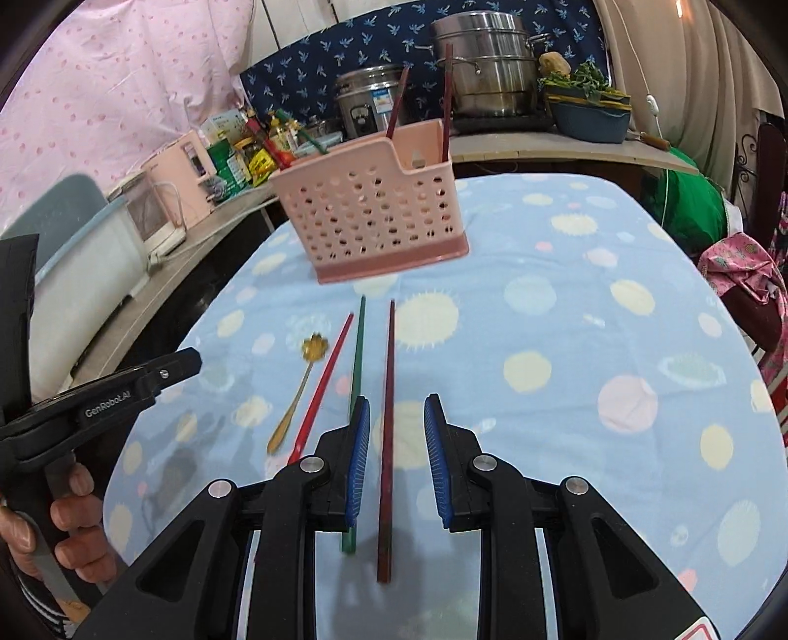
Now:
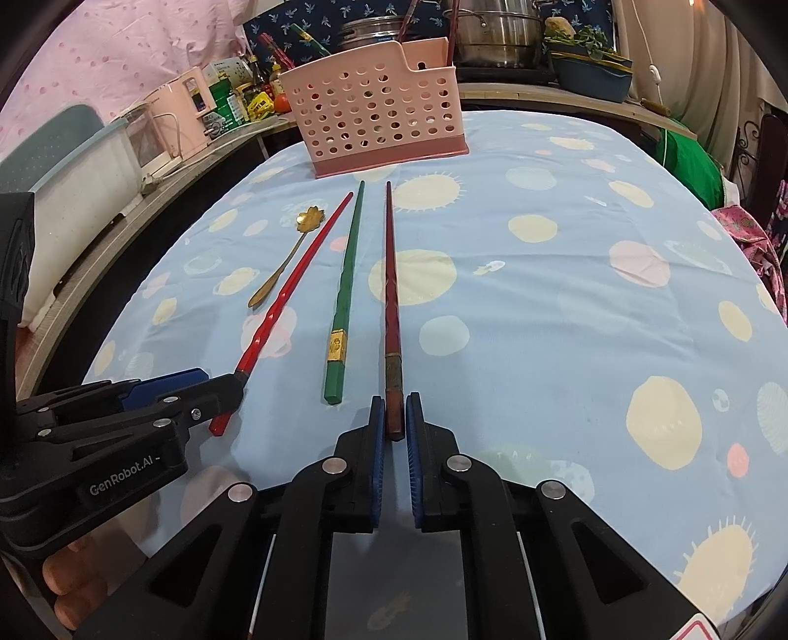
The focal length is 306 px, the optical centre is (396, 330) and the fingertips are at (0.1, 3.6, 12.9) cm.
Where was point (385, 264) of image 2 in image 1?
[387, 419]
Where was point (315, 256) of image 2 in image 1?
[323, 400]
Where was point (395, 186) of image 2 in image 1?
[395, 308]
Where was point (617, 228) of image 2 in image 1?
[611, 358]
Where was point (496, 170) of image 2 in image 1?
[495, 285]
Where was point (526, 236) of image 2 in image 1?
[519, 384]
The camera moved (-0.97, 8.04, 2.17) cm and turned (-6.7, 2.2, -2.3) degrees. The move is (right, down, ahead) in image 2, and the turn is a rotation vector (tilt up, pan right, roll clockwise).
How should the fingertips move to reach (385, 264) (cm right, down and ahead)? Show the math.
In image 1: (387, 419)
Lens distortion: small
Without the rotation = (387, 419) rotated by (6.7, -2.2, 2.3) degrees = (373, 381)
Parallax in y = 381 - 264 = 117 px
Pixels from centre = 381 - 330 = 51 px
Depth = (focal length × move down - pixels from centre × move ahead) / parallax = (306 × 8.04 - 51 × 2.17) / 117 = (2460.24 - 110.67) / 117 = 2349.57 / 117 = 20.1 cm
Right of the camera = (x - centre x) × depth / focal length = (385 - 396) × 20.1 / 306 = -0.7 cm
Down from the camera = (y - centre y) × depth / focal length = (264 - 330) × 20.1 / 306 = -4.3 cm
From the fingertips = (right, down, depth) - fingertips = (-0.7, -4.3, 20.1) - (0.1, 3.6, 12.9) = (-0.8, -7.9, 7.2) cm
Between the fingers? no
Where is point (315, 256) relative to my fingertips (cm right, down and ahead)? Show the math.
In image 1: (323, 400)
Lens distortion: small
Without the rotation = (323, 400) rotated by (6.7, -2.2, 2.3) degrees = (310, 361)
Parallax in y = 361 - 256 = 105 px
Pixels from centre = 361 - 330 = 31 px
Depth = (focal length × move down - pixels from centre × move ahead) / parallax = (306 × 8.04 - 31 × 2.17) / 105 = (2460.24 - 67.27) / 105 = 2392.97 / 105 = 22.8 cm
Right of the camera ≈ -6.3 cm
Down from the camera ≈ -5.8 cm
From the fingertips = (right, down, depth) - fingertips = (-6.3, -5.8, 22.8) - (0.1, 3.6, 12.9) = (-6.4, -9.4, 9.9) cm
Between the fingers? no
